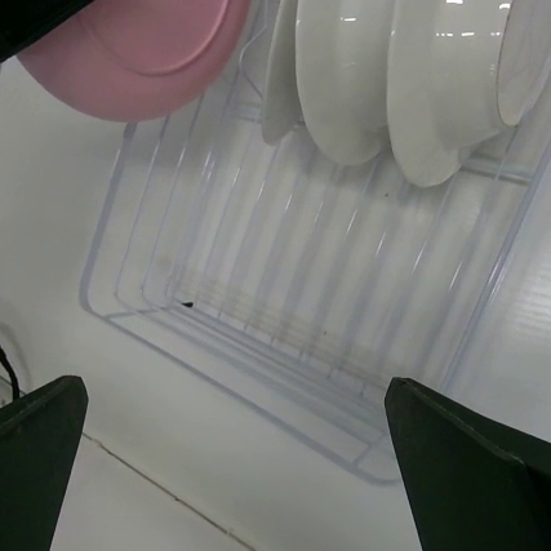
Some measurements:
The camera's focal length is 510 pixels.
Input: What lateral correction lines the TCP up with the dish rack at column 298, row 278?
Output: right by 5.7 cm
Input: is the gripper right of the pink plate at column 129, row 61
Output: yes
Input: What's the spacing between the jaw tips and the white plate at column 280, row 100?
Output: approximately 23.3 cm
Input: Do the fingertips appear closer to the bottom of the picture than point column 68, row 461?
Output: no
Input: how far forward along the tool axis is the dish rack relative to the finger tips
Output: approximately 23.9 cm
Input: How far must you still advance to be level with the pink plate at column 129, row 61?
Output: approximately 26.0 cm
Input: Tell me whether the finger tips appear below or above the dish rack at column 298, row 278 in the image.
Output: below
